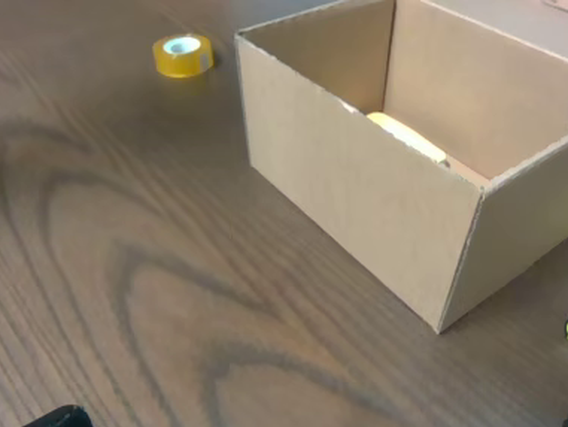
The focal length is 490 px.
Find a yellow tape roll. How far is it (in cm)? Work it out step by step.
Pixel: (181, 51)
Endpoints: (154, 55), (212, 55)
Size in the image = 212 - 154 = 58 px
Real size ≈ 5.4 cm
Distance from the camera = focal length · real size / size in the image = 490 · 5.4 / 58 = 45.6 cm
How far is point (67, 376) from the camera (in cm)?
24.6
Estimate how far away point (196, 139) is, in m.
0.39
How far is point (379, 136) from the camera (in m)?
0.23
